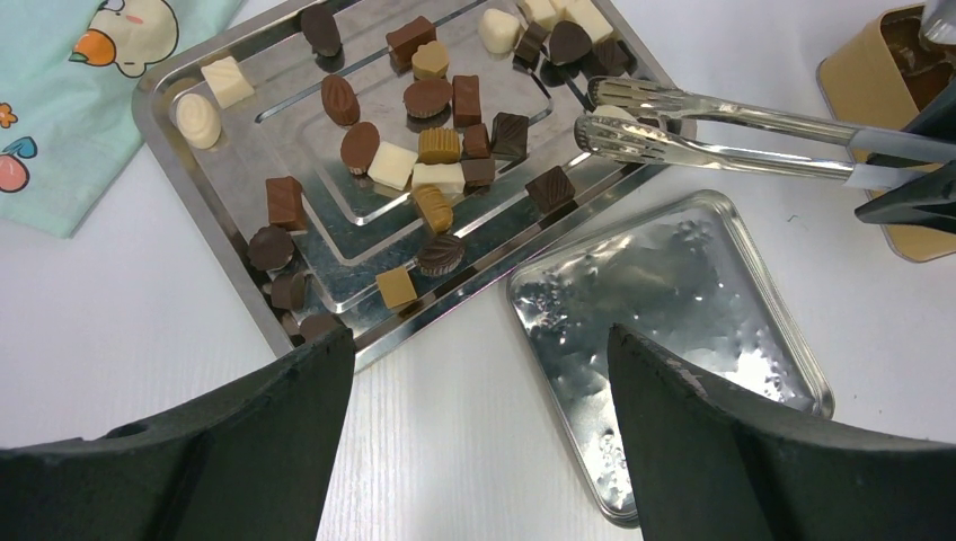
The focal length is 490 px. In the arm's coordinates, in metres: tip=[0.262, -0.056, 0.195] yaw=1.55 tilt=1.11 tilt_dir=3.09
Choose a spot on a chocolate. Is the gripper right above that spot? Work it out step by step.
Chocolate: pixel (339, 102)
Where the gripper would land: (461, 362)
Offset right in the picture ≈ -0.088 m
Offset up in the picture ≈ 0.178 m
Picture right, in the arm's axes = (cos(yaw), sin(yaw)) = (cos(1.55), sin(1.55)) = (0.021, 1.000)
Picture up, in the arm's axes = (-sin(yaw), cos(yaw)) = (-1.000, 0.021)
Move = offset right × picture right + offset up × picture up = -0.088 × (0.021, 1.000) + 0.178 × (-1.000, 0.021) = (-0.180, -0.084) m
Goal = tip + move = (0.262, -0.056) + (-0.180, -0.084) = (0.082, -0.140) m
Length of the move = √((-0.180)² + (-0.084)²) = 0.199 m
Lined up (within 0.02 m)? 0.199 ≥ 0.02, so no
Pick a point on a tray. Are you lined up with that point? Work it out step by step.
Tray: pixel (280, 140)
Where the gripper would land: (461, 362)
Offset right in the picture ≈ -0.130 m
Offset up in the picture ≈ 0.154 m
Picture right, in the arm's axes = (cos(yaw), sin(yaw)) = (cos(1.55), sin(1.55)) = (0.021, 1.000)
Picture up, in the arm's axes = (-sin(yaw), cos(yaw)) = (-1.000, 0.021)
Move = offset right × picture right + offset up × picture up = -0.130 × (0.021, 1.000) + 0.154 × (-1.000, 0.021) = (-0.157, -0.127) m
Goal = tip + move = (0.262, -0.056) + (-0.157, -0.127) = (0.105, -0.183) m
Length of the move = √((-0.157)² + (-0.127)²) = 0.202 m
Lined up (within 0.02 m)? 0.202 ≥ 0.02, so no
